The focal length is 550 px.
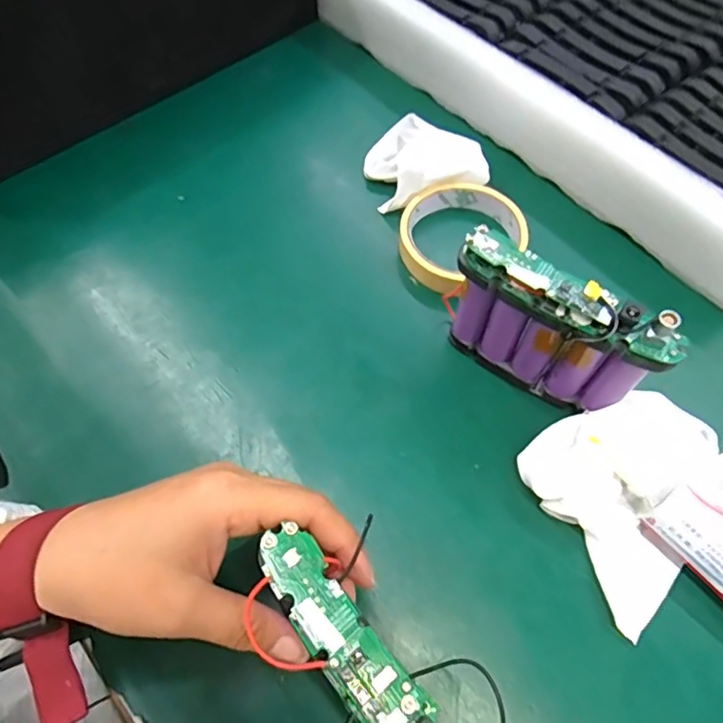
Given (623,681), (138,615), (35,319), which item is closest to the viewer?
(138,615)

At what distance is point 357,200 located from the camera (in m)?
0.43

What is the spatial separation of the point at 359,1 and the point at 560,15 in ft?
0.56

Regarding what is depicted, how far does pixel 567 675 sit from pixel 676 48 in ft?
1.50

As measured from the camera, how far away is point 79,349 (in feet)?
1.20

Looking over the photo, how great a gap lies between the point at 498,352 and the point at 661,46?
1.001 ft

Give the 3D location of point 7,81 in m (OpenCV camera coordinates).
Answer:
(-0.242, -0.191, 0.378)

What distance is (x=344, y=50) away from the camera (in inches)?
20.19

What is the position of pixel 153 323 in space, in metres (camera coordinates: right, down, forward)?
(-0.139, -0.025, 0.371)

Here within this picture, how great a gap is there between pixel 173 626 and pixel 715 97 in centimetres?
48.9

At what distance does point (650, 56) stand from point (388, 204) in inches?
9.44

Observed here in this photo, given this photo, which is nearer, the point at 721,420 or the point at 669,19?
the point at 721,420

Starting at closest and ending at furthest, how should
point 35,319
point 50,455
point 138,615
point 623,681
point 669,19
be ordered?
1. point 138,615
2. point 623,681
3. point 50,455
4. point 35,319
5. point 669,19

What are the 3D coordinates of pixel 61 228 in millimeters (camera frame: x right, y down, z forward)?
(-223, -98, 410)

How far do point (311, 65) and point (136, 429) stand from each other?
0.35 metres

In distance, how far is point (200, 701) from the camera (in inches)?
10.43

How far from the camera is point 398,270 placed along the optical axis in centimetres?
39.9

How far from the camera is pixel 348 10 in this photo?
496 millimetres

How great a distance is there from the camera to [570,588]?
0.29 meters

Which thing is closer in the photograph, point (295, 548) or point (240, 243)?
point (295, 548)

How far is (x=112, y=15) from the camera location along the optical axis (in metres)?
0.40

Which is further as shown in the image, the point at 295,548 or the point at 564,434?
the point at 564,434

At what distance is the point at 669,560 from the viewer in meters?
0.30
